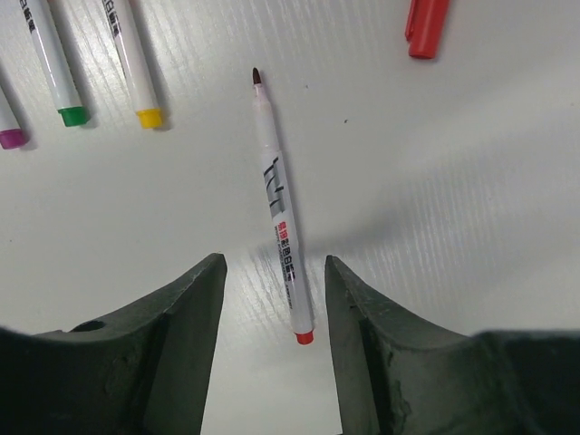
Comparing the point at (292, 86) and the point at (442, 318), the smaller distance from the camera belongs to the point at (292, 86).
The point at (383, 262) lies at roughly 6.9 inches from the camera.
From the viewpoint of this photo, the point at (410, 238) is 6.8 inches away.
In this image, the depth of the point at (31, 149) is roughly 6.6 inches.
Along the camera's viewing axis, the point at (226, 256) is 7.1 inches out.
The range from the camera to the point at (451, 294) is 7.1 inches.
